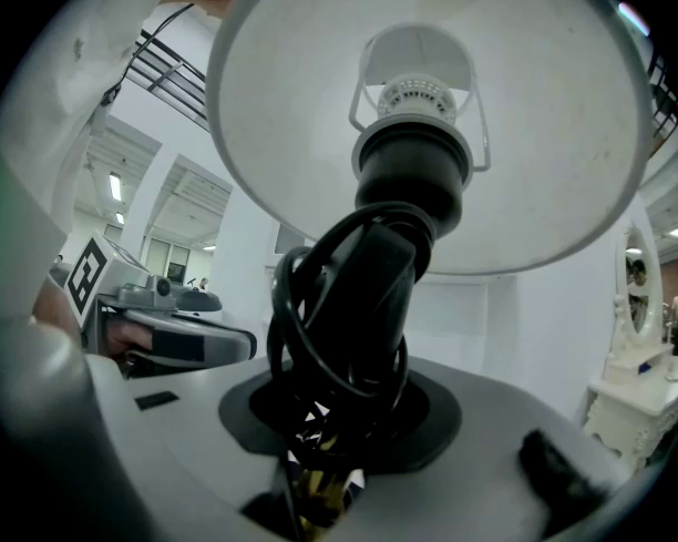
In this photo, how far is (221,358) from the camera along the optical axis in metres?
0.100

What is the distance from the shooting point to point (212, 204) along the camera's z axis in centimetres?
259.2

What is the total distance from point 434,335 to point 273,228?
3.040ft

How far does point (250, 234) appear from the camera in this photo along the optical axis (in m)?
1.353

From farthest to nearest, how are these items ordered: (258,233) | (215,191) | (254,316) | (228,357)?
1. (215,191)
2. (258,233)
3. (254,316)
4. (228,357)

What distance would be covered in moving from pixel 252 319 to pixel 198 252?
6.292 m

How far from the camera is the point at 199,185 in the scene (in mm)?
2033

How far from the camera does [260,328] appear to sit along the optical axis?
0.749m

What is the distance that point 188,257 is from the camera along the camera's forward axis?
5.348 metres

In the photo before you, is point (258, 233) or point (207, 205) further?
point (207, 205)

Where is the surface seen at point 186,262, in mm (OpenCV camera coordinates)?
(-6012, -299, 5247)

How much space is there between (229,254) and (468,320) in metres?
1.873

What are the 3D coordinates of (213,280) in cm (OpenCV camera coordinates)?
(-132.1, 11.4, 151.7)

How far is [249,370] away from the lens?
6.9cm

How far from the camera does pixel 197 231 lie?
3.945 meters

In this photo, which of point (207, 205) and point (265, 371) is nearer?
point (265, 371)

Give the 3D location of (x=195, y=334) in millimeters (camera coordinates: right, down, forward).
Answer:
(-98, 44, 90)

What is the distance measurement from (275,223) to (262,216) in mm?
661

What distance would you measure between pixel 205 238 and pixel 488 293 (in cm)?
616.1

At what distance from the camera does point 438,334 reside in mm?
645

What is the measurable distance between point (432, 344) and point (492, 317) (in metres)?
0.279

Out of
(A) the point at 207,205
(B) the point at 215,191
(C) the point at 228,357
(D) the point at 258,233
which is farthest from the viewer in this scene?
(A) the point at 207,205

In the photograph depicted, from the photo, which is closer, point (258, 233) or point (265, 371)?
point (265, 371)
